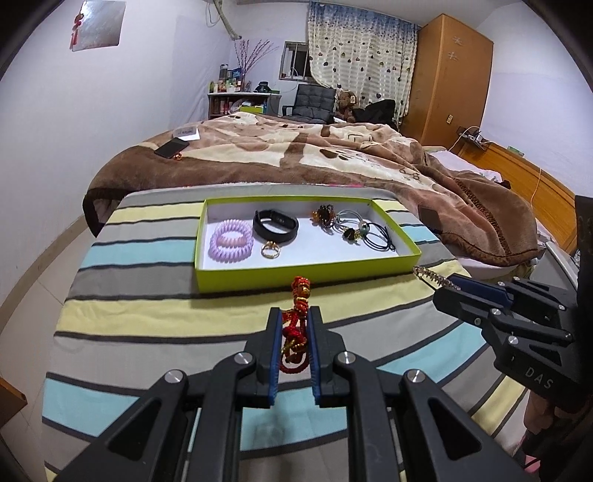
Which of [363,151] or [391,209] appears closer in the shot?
[391,209]

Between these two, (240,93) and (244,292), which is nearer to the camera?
(244,292)

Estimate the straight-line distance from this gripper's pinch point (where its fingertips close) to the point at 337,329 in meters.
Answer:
0.099

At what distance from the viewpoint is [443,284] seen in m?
0.139

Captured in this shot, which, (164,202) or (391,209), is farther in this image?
(391,209)

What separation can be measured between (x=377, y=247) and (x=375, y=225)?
6.6cm

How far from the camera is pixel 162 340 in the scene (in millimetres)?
173

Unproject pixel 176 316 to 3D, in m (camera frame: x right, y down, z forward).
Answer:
(-0.114, 0.059, 0.195)

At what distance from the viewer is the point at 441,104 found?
1.318 m

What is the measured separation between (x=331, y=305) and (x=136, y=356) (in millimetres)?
201

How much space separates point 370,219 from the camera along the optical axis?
15.17 inches

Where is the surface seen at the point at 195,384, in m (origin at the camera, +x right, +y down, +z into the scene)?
(-0.035, 0.047, 0.067)

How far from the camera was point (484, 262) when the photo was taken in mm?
538

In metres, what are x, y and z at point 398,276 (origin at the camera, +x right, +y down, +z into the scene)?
(0.140, 0.029, 0.283)

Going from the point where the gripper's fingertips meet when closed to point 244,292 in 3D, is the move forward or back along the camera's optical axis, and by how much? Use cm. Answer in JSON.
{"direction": "forward", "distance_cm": 10.1}

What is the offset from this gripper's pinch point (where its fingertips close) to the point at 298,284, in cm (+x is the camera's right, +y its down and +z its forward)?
(0.3, -1.7, 0.8)

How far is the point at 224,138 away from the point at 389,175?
28.72 inches

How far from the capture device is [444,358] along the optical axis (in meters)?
0.189

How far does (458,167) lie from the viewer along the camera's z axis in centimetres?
116.2

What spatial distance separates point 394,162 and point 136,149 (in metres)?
1.110

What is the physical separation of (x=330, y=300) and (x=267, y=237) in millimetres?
116

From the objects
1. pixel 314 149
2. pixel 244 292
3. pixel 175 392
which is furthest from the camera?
pixel 314 149

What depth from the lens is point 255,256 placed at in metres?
0.275

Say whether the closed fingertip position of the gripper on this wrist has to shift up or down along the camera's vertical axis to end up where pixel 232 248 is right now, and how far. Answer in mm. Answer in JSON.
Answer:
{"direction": "up", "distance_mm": 43}

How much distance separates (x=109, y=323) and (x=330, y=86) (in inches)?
108.46

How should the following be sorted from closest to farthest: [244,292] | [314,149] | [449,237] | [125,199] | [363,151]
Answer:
[244,292]
[125,199]
[449,237]
[314,149]
[363,151]

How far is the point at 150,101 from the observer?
1.222m
